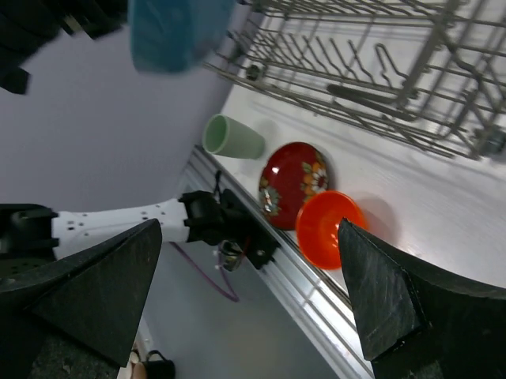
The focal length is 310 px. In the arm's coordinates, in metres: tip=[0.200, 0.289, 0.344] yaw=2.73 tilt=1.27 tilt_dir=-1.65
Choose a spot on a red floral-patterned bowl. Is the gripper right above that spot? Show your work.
Red floral-patterned bowl: pixel (294, 174)
Going straight down, the gripper lands at: (459, 251)
Gap right in the picture ≈ -0.240 m
Gap up in the picture ≈ 0.145 m
Picture right, in the arm's axes = (cos(yaw), sin(yaw)) = (cos(2.73), sin(2.73)) = (-0.916, 0.400)
Picture up, in the arm's axes = (-sin(yaw), cos(yaw)) = (-0.400, -0.916)
Move = gap right × picture right + gap up × picture up = -0.240 × (-0.916, 0.400) + 0.145 × (-0.400, -0.916) = (0.162, -0.229) m
Target = tip + move = (0.200, 0.289) + (0.162, -0.229) = (0.362, 0.060) m
Length of the move = √(0.162² + (-0.229)²) = 0.281 m
Lined up (within 0.02 m)? 0.281 ≥ 0.02, so no
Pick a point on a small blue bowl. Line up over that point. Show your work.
Small blue bowl: pixel (175, 33)
Going straight down, the gripper lands at: (459, 251)
Gap right in the picture ≈ -0.004 m
Gap up in the picture ≈ 0.088 m
Picture right, in the arm's axes = (cos(yaw), sin(yaw)) = (cos(2.73), sin(2.73)) = (-0.916, 0.400)
Picture up, in the arm's axes = (-sin(yaw), cos(yaw)) = (-0.400, -0.916)
Move = gap right × picture right + gap up × picture up = -0.004 × (-0.916, 0.400) + 0.088 × (-0.400, -0.916) = (-0.032, -0.082) m
Target = tip + move = (0.200, 0.289) + (-0.032, -0.082) = (0.168, 0.207) m
Length of the move = √((-0.032)² + (-0.082)²) = 0.088 m
Lined up before the move (within 0.02 m)? 0.088 ≥ 0.02, so no
